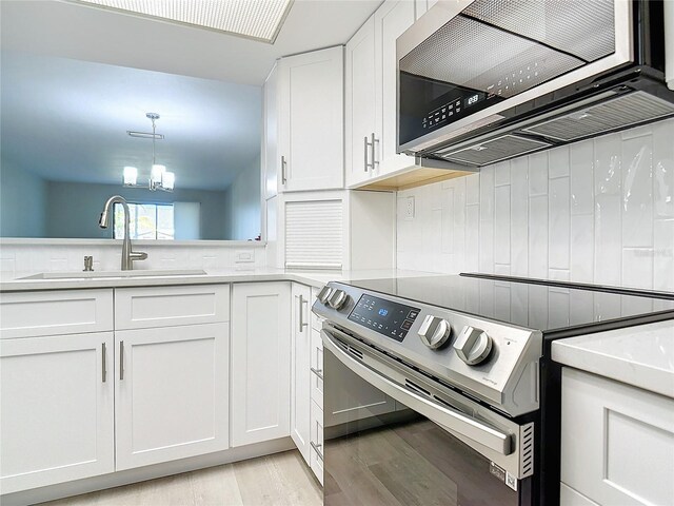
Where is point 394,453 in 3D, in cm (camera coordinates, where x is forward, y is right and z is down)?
(94, 14, 49)

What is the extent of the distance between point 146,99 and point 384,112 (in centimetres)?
276

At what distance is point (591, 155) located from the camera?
1.15m

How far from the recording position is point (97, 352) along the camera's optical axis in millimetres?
1570

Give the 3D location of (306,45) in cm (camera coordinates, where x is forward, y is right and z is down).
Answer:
(212, -17, -114)

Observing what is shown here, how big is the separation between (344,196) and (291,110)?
1.98 feet

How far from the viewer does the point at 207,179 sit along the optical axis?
6.97 meters

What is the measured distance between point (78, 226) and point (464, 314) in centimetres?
818

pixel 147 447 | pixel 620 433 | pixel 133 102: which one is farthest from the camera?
pixel 133 102

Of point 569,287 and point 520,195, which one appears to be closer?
point 569,287

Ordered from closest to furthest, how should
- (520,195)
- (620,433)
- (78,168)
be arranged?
(620,433) < (520,195) < (78,168)

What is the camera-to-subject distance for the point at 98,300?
1.56 meters

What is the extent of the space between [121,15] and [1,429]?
1833mm

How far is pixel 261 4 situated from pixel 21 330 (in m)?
1.69

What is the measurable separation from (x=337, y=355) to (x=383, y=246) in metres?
1.10

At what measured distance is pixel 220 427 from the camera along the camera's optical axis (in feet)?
5.77

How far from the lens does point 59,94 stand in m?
3.38

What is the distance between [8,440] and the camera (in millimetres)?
1472

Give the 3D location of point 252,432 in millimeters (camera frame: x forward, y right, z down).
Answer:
(1813, -401, 849)

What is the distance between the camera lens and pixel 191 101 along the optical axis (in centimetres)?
353

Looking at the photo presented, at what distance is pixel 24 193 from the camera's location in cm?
582

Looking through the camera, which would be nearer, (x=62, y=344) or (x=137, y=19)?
(x=62, y=344)

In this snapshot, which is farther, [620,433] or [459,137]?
[459,137]
